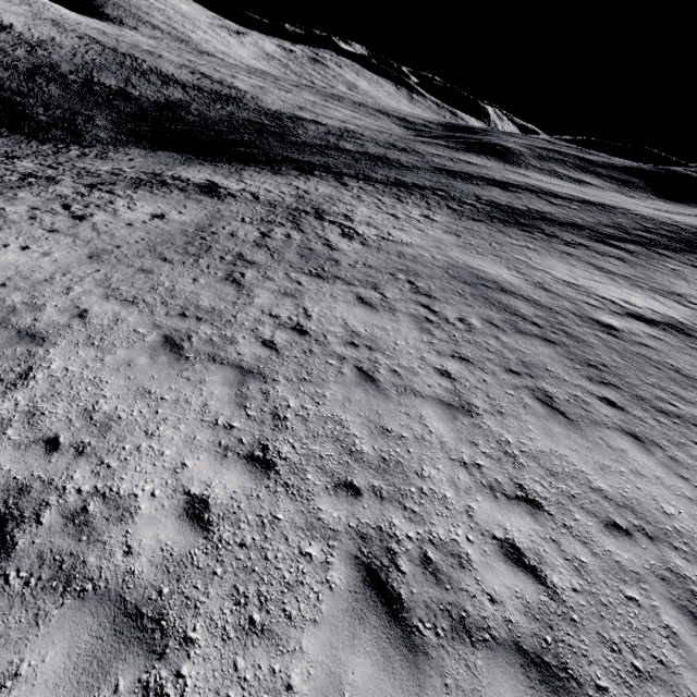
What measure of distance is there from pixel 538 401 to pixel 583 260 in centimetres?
1928

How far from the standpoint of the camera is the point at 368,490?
503 centimetres

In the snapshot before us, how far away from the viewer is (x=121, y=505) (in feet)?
13.7

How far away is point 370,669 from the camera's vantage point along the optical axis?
3.33 metres

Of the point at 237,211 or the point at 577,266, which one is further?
the point at 577,266

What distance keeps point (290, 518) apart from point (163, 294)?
713 centimetres

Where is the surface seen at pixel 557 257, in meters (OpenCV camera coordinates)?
(13.17, -5.74, 22.02)

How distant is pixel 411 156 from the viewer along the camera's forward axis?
5669 cm

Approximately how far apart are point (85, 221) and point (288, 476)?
14220 mm

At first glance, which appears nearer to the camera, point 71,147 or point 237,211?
point 237,211

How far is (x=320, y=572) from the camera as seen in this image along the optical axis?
13.0 feet

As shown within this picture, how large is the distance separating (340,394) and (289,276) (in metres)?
6.33

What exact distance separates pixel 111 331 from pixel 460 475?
7309 millimetres

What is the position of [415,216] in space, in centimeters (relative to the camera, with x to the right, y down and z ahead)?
(495, -978, 2577)

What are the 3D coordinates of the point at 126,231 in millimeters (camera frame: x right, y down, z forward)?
(-8372, -4422, 13164)

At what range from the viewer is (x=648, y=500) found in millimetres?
5902

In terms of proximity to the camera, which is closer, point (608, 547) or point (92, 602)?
point (92, 602)

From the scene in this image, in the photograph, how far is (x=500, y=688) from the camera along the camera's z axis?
3391 mm

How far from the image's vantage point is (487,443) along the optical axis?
6.37 meters

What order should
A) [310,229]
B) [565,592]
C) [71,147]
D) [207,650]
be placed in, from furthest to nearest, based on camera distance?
[71,147] → [310,229] → [565,592] → [207,650]

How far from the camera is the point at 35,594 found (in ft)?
10.9

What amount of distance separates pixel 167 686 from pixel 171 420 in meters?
3.29

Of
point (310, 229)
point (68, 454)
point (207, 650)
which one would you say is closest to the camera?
point (207, 650)
